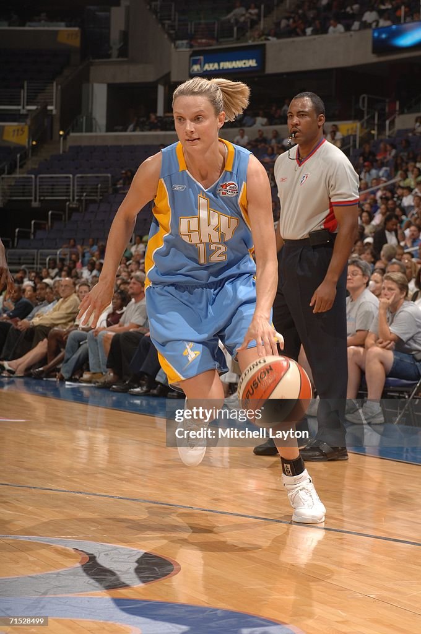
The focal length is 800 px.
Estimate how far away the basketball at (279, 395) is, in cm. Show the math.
Opposite edges: (237, 391), (312, 391)
Actual size: about 27.9 cm
Size in pixels = 312 - 237 = 75 px
Distance from the camera = focal length * actual size / size in pixels = 800 * 27.9 / 75 = 297.6 cm
